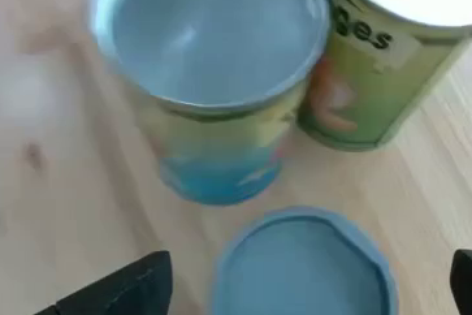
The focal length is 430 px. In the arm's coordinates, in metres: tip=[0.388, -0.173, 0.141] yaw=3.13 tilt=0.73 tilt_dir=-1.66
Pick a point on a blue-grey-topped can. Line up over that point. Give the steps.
Blue-grey-topped can: pixel (304, 301)
Spot straight below the gripper: (305, 297)
Gap right in the picture ≈ 0.000 m
Gap up in the picture ≈ -0.001 m
Picture right, in the arm's axes = (cos(yaw), sin(yaw)) = (cos(3.13), sin(3.13)) = (-1.000, 0.012)
Picture up, in the arm's axes = (-sin(yaw), cos(yaw)) = (-0.012, -1.000)
Move = gap right × picture right + gap up × picture up = 0.000 × (-1.000, 0.012) + (-0.001) × (-0.012, -1.000) = (0.000, 0.001) m
Goal = tip + move = (0.388, -0.173) + (0.000, 0.001) = (0.388, -0.172) m
Length of the move = √(0.000² + 0.001²) = 0.001 m
Lined up before the move (within 0.02 m)? 0.001 < 0.02, so yes
